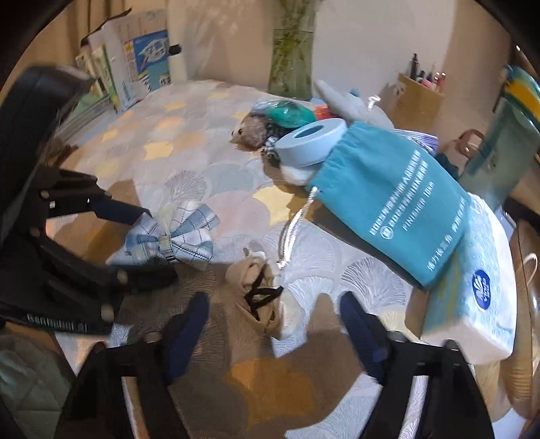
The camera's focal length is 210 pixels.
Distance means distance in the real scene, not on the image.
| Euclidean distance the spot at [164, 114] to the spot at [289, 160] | 12.0 in |
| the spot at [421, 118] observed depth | 9.7 in |
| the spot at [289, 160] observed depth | 6.6 in |
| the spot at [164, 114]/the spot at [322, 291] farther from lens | The spot at [164, 114] |
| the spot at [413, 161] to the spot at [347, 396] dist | 7.0 in |
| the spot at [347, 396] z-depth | 3.9 in |
